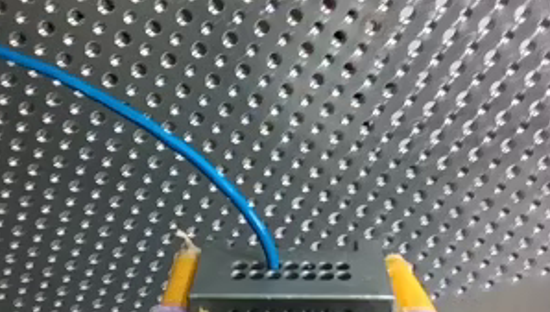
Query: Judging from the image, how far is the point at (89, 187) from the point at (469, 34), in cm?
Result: 25.6cm
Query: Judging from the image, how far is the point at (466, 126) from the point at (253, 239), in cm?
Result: 16.2cm
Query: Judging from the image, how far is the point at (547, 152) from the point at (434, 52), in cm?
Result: 9.7cm
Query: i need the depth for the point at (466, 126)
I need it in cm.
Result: 33.5cm
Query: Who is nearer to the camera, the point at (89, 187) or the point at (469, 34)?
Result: the point at (469, 34)
